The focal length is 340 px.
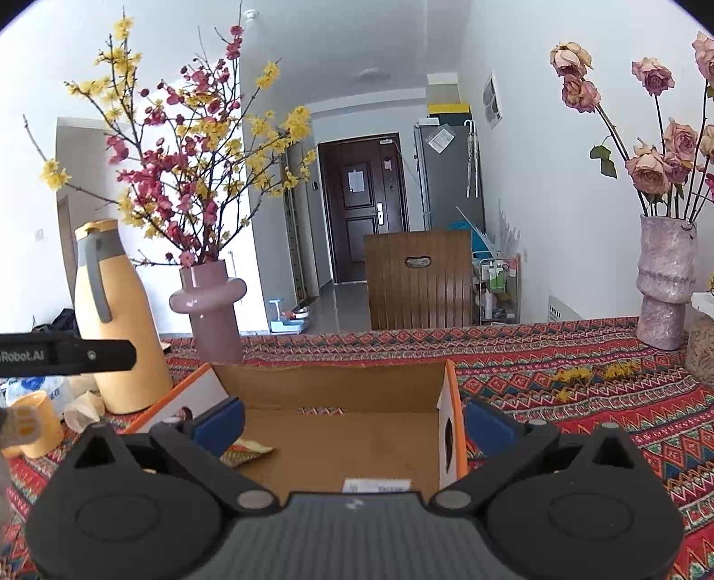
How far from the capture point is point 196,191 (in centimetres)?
49.6

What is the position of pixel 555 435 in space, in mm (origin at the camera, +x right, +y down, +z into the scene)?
(53, 38, 72)

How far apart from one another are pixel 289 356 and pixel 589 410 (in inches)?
20.03

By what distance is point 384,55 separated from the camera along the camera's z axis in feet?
9.404

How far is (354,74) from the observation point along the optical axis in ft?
11.119

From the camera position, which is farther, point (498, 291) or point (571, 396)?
point (498, 291)

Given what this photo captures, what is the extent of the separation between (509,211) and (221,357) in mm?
2031

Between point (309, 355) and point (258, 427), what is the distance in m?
0.235

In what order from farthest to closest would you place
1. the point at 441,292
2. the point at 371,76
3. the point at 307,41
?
1. the point at 371,76
2. the point at 307,41
3. the point at 441,292

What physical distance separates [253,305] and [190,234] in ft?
8.367

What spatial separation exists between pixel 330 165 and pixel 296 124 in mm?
4593

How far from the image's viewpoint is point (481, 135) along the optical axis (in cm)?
248.9

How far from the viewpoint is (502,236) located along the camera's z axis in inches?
90.54

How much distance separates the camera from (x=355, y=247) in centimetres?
494.3

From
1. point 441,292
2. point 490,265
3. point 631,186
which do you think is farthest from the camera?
point 490,265

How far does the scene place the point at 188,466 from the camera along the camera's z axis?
0.196 feet

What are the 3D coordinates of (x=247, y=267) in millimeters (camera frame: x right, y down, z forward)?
(-967, -208, 2868)

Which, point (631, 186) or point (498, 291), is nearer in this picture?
point (631, 186)

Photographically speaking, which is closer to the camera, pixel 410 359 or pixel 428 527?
pixel 428 527

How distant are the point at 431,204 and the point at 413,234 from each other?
192.4cm

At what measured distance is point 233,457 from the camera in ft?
1.067

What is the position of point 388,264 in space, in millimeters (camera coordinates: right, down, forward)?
(115, -92, 1220)

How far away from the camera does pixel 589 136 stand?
836 millimetres
